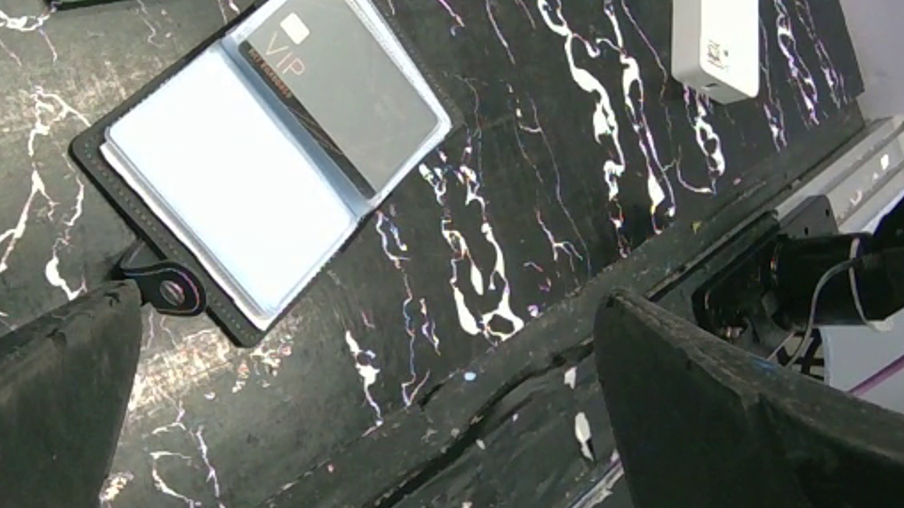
**In which direction, left or right, would the black-grey card need to slide to be horizontally centred in this wrist-camera image?**
Right

**In the picture, would the black card holder seen at [162, 244] be moved right or left to get to the black-grey card?**
Right

**Considering only the image's vertical axis, to reach the black card holder seen at [162, 244], which way does the black-grey card need to move?**
Down

